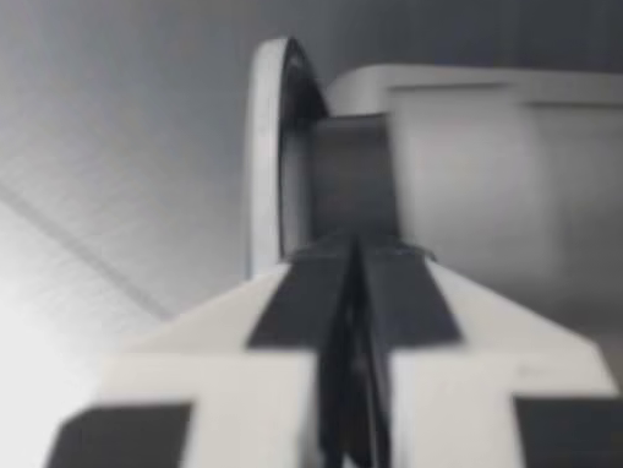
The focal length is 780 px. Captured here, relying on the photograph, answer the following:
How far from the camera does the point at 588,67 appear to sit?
386mm

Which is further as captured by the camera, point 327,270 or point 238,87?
point 238,87

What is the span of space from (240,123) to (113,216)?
88 millimetres

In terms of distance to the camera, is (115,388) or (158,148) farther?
(158,148)

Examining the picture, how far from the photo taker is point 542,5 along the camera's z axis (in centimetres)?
37.4

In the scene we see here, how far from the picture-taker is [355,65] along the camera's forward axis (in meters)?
0.390

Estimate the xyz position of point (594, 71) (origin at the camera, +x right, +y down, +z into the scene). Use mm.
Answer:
(143, -82, 386)

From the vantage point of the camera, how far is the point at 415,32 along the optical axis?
382mm

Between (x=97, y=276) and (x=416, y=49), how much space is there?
0.707ft

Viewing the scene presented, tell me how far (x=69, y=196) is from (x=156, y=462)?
0.391m

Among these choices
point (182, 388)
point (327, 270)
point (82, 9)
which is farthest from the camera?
point (82, 9)

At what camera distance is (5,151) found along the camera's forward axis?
417mm

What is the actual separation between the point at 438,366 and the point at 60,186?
1.273 ft

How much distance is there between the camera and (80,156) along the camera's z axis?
0.416m

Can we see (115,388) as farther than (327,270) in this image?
No

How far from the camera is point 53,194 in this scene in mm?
426

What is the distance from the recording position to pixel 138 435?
58 millimetres

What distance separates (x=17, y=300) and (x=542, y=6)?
12.86 inches

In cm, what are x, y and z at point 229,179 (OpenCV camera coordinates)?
(-4.3, -2.9, 41.8)

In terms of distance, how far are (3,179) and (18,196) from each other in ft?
0.039

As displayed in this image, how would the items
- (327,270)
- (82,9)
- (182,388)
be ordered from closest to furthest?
(182,388), (327,270), (82,9)

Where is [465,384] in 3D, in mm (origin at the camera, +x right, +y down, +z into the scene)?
(12, 12, 63)

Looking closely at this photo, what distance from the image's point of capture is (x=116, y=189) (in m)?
0.423
